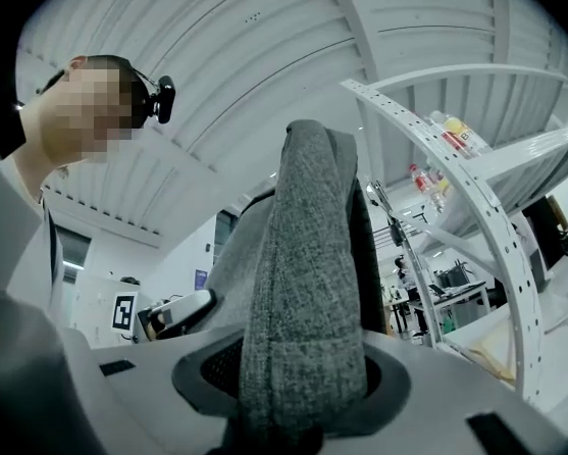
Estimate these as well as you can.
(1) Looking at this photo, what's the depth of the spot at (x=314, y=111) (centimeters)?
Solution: 123.0 centimeters.
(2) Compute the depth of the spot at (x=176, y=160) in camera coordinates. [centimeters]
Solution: 137.3 centimeters.
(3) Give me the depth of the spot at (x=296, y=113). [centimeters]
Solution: 123.2 centimeters.
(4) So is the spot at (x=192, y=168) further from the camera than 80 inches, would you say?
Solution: No.
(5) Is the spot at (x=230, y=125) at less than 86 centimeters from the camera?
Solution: No.
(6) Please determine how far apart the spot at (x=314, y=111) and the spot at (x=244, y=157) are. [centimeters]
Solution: 80.8 centimeters.
